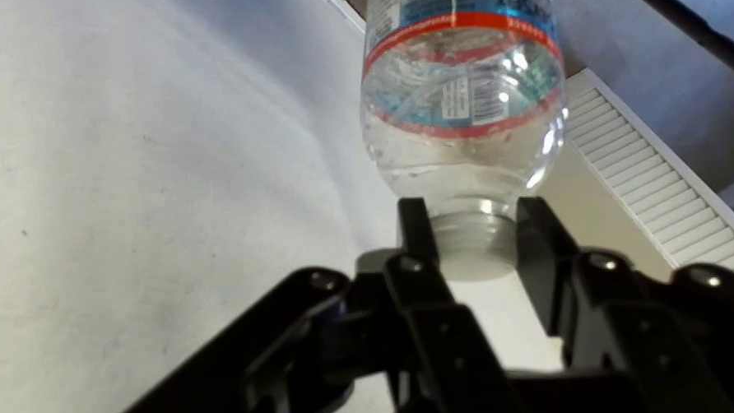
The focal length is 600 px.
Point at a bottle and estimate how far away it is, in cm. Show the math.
Location: (462, 67)
Endpoints: (363, 72), (564, 72)
Span in pixels = 564 - 363 = 201 px
Physical span ≈ 6.1 cm
Depth = focal length * physical span / span in pixels = 600 * 6.1 / 201 = 18.2 cm
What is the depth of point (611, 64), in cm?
200.4
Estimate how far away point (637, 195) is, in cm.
159.7
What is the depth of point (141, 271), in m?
0.285
